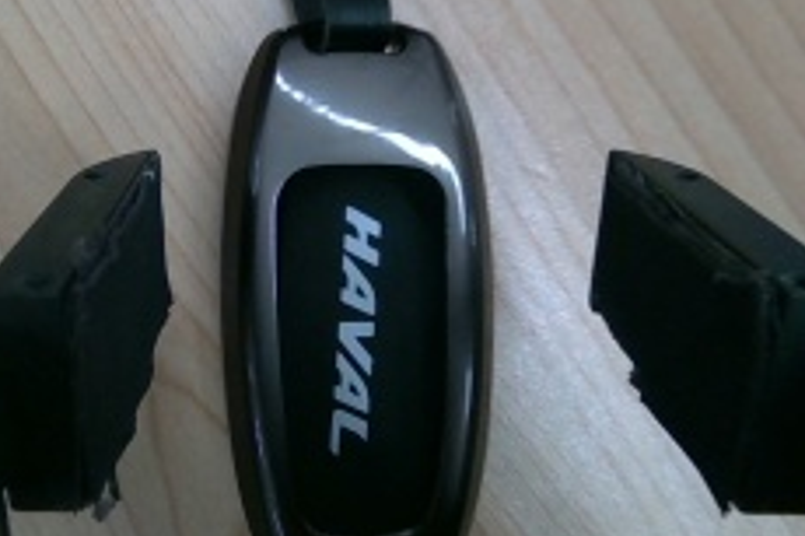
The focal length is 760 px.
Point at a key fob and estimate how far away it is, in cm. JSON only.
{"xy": [358, 229], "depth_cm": 11.4}
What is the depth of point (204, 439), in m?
0.124
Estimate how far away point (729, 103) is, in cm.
14.0
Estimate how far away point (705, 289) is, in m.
0.076
